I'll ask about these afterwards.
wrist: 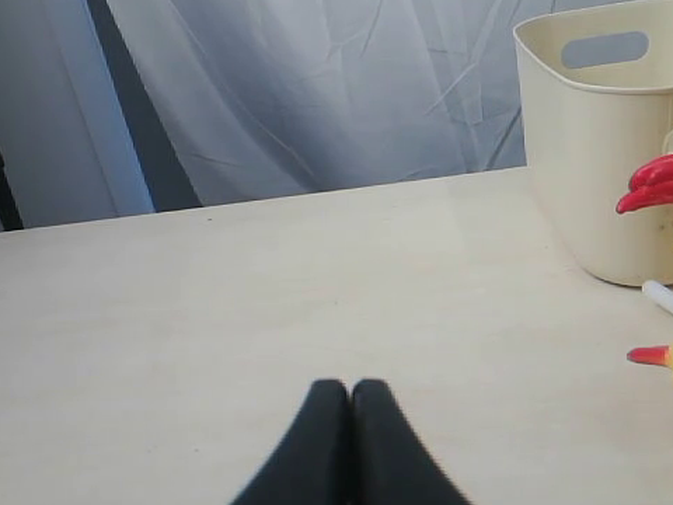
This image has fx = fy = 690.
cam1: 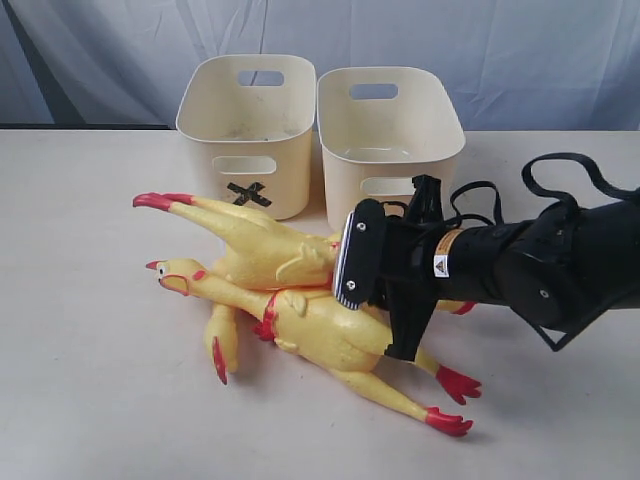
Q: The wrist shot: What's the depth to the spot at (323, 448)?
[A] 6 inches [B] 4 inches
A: B
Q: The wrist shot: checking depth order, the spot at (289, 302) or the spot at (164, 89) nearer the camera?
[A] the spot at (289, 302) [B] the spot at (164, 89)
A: A
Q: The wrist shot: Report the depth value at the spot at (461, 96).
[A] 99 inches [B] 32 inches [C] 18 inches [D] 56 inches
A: B
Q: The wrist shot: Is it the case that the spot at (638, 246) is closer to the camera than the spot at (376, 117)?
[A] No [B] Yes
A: B
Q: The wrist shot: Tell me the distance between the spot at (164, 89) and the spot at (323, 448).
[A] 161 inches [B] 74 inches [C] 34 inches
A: C
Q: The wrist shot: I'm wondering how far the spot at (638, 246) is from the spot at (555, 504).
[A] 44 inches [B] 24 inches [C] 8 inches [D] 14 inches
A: C
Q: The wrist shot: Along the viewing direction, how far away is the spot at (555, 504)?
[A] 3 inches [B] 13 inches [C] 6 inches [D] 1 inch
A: B
